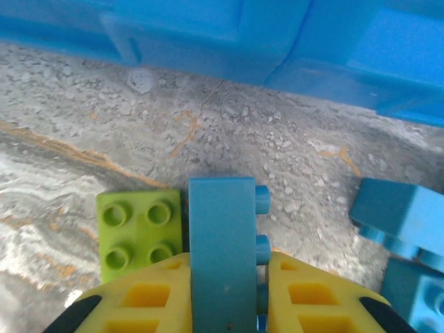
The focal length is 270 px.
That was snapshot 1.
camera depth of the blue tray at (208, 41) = 6.3 centimeters.
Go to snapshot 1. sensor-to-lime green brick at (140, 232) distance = 10.3 centimeters.
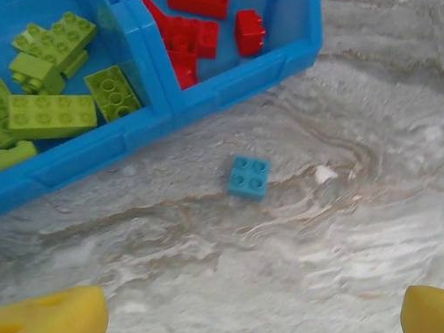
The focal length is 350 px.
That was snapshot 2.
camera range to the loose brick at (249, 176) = 29.6 centimeters.
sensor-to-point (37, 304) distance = 8.0 centimeters.
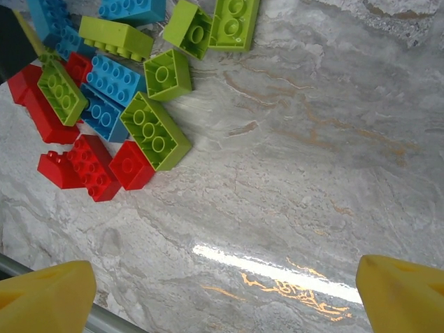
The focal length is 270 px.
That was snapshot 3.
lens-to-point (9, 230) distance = 37.6 centimeters.
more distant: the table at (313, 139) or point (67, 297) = The table at (313, 139).
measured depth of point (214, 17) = 20.6 centimeters.
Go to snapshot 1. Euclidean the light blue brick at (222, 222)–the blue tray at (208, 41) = 5.2 centimeters.
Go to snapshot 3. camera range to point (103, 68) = 24.9 centimeters.
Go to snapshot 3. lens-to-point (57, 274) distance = 7.8 centimeters.
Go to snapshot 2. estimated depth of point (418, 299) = 8.0 centimeters.
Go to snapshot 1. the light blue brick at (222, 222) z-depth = 8.6 centimeters.
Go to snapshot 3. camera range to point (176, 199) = 24.0 centimeters.
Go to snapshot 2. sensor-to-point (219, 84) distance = 28.8 centimeters.
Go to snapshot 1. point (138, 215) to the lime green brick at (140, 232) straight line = 0.6 centimeters.
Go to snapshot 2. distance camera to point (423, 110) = 35.5 centimeters.
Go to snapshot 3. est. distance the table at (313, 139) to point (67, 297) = 16.2 centimeters.
